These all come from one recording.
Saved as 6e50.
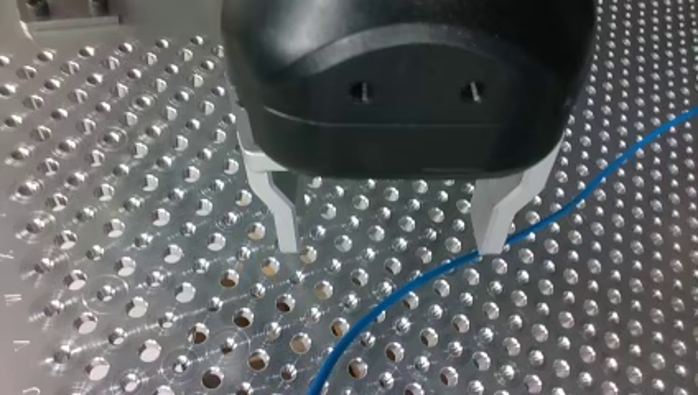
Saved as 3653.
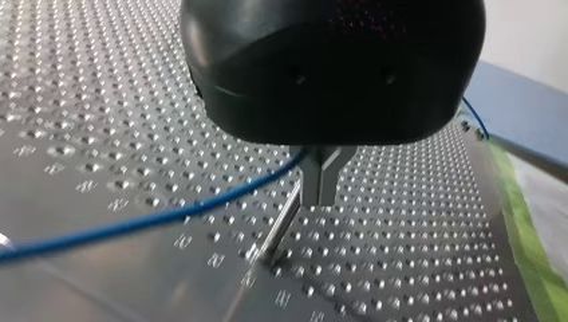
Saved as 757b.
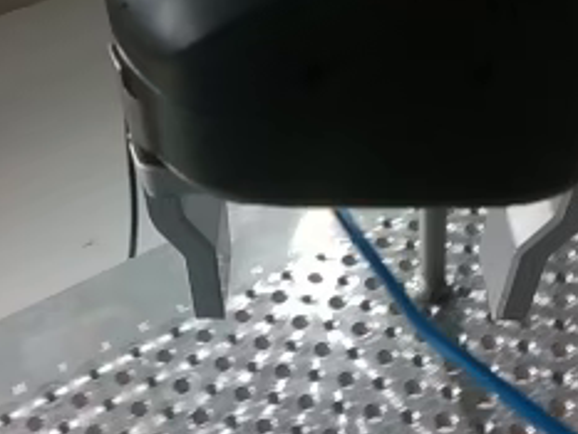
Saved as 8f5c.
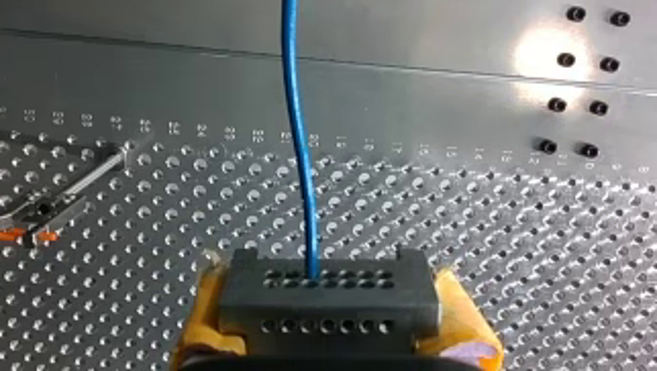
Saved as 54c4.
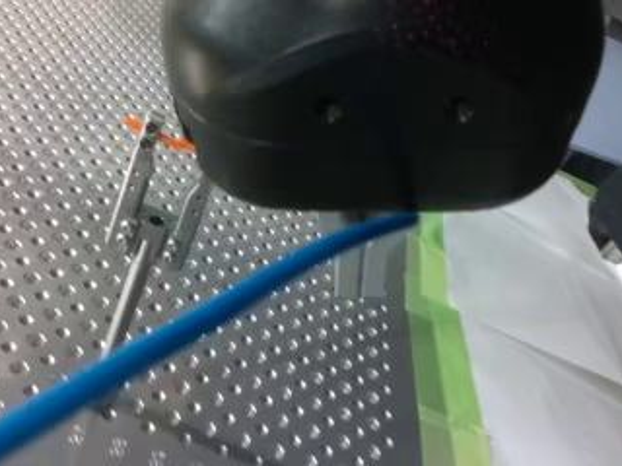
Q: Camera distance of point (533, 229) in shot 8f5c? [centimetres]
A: 46.5
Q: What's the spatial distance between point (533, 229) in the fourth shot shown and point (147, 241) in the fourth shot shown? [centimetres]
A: 29.0
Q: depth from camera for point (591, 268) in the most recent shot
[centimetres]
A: 74.3
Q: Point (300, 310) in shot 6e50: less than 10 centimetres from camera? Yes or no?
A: No
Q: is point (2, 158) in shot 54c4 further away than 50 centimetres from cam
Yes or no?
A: No
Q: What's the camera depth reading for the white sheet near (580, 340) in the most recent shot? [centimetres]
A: 56.4
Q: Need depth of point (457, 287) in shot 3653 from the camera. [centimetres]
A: 28.8
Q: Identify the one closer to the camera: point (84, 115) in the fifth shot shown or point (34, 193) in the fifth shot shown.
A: point (34, 193) in the fifth shot shown
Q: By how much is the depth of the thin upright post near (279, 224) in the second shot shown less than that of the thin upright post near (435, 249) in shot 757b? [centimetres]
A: 10.4
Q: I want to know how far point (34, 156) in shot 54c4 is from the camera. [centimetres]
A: 42.7
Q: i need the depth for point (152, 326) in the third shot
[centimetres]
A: 35.5
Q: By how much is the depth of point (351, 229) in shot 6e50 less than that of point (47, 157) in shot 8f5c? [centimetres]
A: 17.8
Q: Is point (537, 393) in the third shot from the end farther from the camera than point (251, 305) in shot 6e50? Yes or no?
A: Yes
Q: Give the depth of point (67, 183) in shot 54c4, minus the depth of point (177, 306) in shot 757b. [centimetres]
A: 5.7
